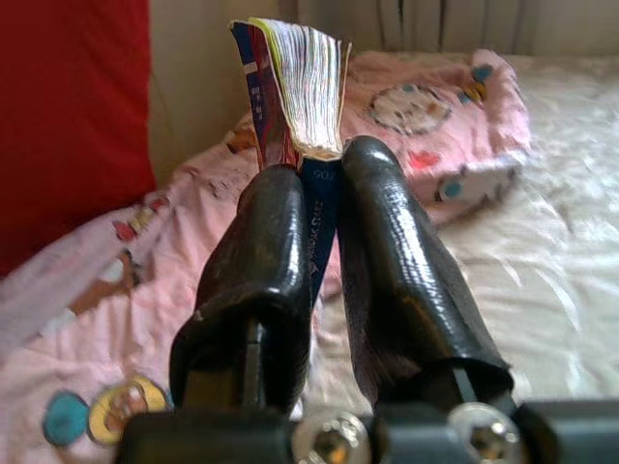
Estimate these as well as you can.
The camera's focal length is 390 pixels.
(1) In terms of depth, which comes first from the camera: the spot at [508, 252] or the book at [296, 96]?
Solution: book at [296, 96]
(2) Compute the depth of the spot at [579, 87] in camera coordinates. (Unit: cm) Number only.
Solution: 90.9
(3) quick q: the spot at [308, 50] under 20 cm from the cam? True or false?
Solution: true
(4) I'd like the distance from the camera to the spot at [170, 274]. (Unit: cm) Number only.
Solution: 49.1
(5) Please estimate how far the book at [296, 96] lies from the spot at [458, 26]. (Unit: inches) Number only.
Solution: 48.5
